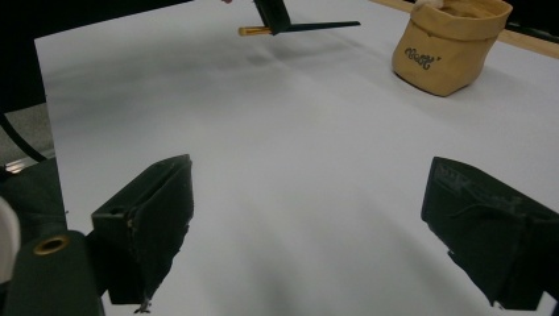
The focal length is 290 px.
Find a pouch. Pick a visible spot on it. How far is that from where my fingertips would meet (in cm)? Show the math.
Where the fingertips would meet: at (301, 174), depth ≈ 11.2 cm
Pouch: at (450, 45), depth ≈ 25.3 cm
Forward = object depth - fingertip depth = 25.3 - 11.2 = 14.1 cm
Right of the fingertips ≈ 14.3 cm
Down from the fingertips ≈ -10.6 cm
Distance = √(forward² + right² + down²) = √(14.1² + 14.3² + (-10.6)²) = 22.7 cm
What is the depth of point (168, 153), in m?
0.251
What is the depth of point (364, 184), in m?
0.214
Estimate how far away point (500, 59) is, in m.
0.331
